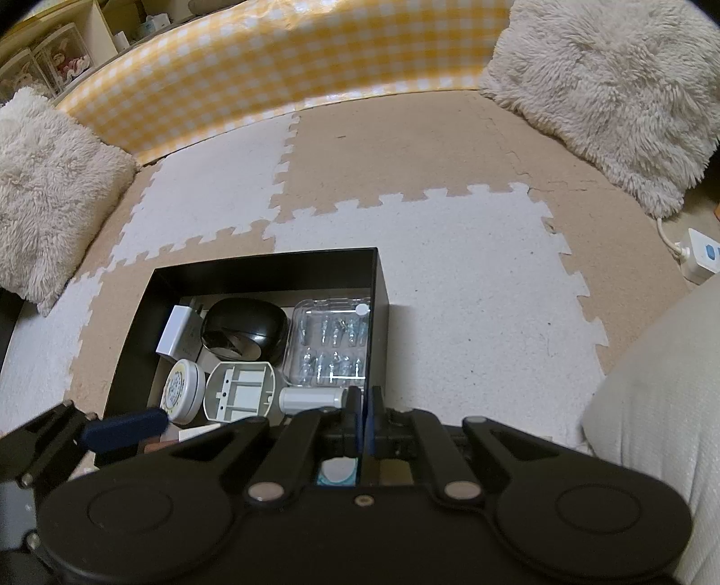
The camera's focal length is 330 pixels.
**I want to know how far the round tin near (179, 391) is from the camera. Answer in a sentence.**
Seen from the camera, the round tin near (179, 391) lies at a depth of 221mm.

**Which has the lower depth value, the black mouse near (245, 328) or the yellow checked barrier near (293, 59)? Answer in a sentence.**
Between the black mouse near (245, 328) and the yellow checked barrier near (293, 59), the one that comes first in depth is the black mouse.

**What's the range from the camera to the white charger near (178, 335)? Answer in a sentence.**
The distance from the camera to the white charger near (178, 335) is 248mm.

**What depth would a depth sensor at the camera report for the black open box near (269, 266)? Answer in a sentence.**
In this image, the depth of the black open box near (269, 266) is roughly 239mm.

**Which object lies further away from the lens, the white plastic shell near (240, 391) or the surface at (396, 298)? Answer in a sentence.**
Of the white plastic shell near (240, 391) and the surface at (396, 298), the one sitting further away is the surface at (396, 298).

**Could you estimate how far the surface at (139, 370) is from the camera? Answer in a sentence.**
The surface at (139, 370) appears at a camera distance of 227mm.

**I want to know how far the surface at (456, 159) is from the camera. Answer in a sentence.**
The picture puts the surface at (456, 159) at a depth of 359mm.

